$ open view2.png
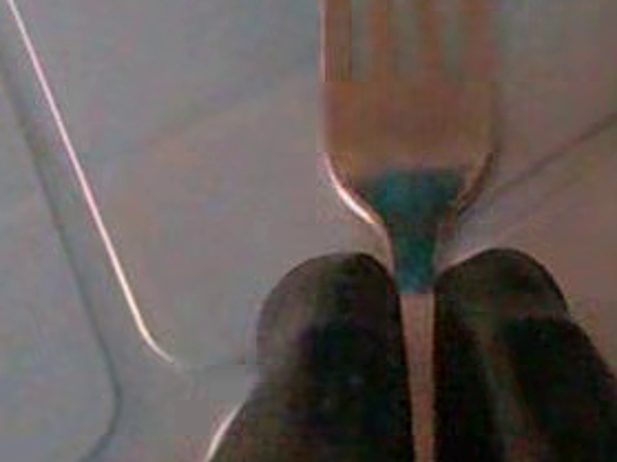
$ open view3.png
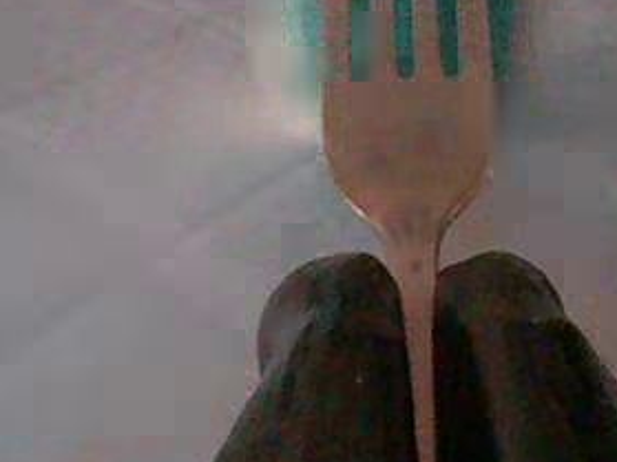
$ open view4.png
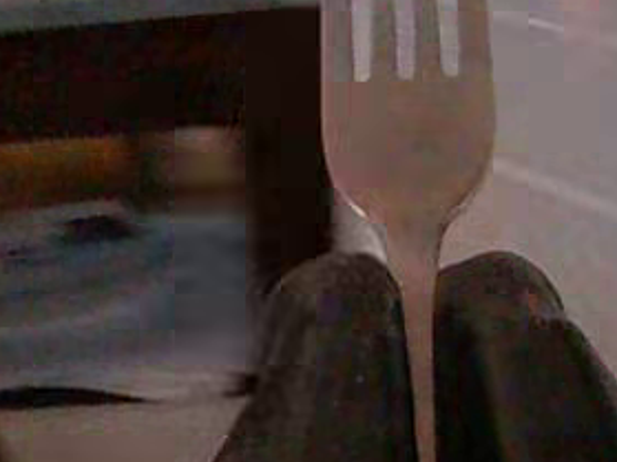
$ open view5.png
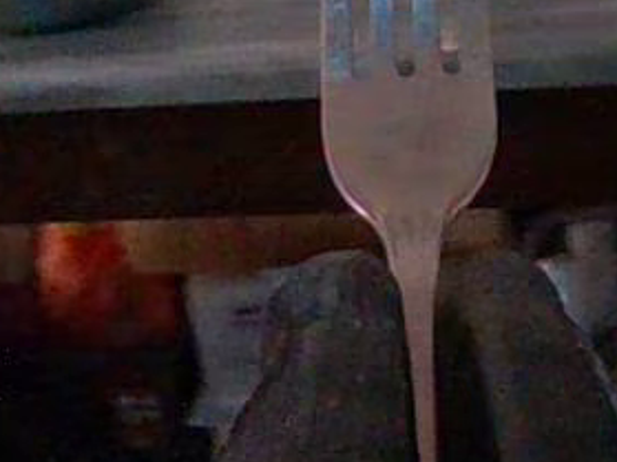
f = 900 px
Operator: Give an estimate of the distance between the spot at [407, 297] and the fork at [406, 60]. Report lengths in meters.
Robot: 0.038 m
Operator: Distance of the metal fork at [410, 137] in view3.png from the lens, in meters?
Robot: 0.114 m
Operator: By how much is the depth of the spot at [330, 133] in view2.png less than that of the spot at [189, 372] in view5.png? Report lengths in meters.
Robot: 1.022 m
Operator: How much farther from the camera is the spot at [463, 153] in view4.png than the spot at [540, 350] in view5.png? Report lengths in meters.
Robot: 0.038 m
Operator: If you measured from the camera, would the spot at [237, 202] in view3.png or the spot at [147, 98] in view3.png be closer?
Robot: the spot at [237, 202] in view3.png
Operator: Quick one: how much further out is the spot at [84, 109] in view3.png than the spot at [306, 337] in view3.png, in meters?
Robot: 0.187 m
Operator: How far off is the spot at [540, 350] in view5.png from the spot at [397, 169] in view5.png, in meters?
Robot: 0.039 m
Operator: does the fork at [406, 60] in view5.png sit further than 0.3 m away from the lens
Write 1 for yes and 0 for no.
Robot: 0
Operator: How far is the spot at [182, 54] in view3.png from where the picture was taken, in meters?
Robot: 0.292 m
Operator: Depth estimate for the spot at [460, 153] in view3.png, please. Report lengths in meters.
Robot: 0.112 m
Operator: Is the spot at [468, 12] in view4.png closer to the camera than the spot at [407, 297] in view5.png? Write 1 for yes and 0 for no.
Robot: 0
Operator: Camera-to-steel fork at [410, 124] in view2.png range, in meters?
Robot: 0.117 m
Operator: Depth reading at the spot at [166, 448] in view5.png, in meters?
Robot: 1.192 m
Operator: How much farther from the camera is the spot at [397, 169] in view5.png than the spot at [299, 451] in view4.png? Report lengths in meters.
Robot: 0.043 m
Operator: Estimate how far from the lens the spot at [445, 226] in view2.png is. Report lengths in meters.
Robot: 0.114 m
